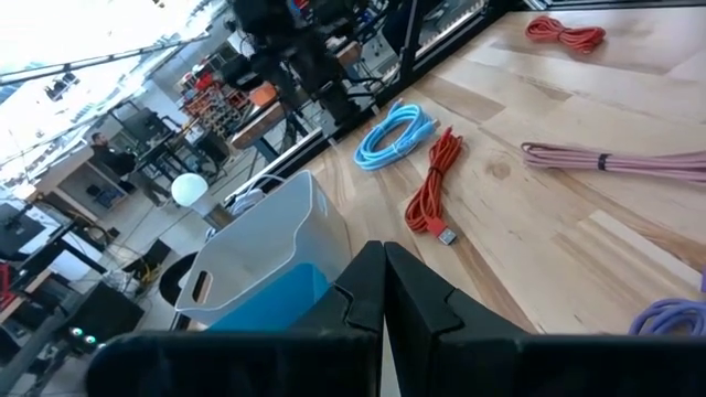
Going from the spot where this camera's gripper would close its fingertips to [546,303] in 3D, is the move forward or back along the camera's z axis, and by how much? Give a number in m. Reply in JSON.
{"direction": "forward", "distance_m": 0.122}

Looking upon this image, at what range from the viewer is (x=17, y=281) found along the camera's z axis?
327.6 cm

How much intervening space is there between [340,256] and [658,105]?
1.041 feet

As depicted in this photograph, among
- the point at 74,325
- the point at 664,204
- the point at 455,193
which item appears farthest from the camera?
the point at 74,325

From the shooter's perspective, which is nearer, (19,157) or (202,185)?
(202,185)

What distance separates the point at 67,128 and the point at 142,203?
1.29 metres

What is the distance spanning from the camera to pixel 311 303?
13.09 inches

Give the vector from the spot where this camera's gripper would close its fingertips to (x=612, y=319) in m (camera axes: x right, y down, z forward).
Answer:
(0.136, 0.048, 0.092)

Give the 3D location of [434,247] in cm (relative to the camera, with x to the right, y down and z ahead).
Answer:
(7.3, 4.3, 33.5)

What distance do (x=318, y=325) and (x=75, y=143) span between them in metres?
5.87

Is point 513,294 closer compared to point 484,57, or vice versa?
point 513,294

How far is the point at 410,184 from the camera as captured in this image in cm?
44.4

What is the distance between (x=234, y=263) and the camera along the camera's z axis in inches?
19.86

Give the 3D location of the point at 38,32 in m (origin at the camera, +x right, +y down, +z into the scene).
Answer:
(-3.681, -1.962, 4.103)

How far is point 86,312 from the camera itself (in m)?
3.19

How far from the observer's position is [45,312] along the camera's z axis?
10.762 feet

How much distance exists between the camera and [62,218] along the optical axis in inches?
158.47

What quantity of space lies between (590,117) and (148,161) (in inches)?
219.71

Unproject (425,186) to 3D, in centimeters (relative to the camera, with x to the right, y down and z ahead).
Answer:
(7.5, -1.6, 38.7)

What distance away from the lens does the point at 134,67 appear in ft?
15.18

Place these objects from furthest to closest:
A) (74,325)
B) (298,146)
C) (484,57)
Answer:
(74,325) > (298,146) > (484,57)

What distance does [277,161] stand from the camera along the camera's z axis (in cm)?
87.3

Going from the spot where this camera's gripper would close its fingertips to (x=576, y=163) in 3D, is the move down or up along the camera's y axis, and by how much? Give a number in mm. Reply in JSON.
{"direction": "up", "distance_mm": 51}

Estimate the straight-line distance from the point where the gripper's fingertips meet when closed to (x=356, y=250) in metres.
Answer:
0.30

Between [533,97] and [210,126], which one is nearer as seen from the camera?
[533,97]

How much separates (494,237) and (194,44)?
5.41 m

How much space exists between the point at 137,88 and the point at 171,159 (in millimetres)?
1009
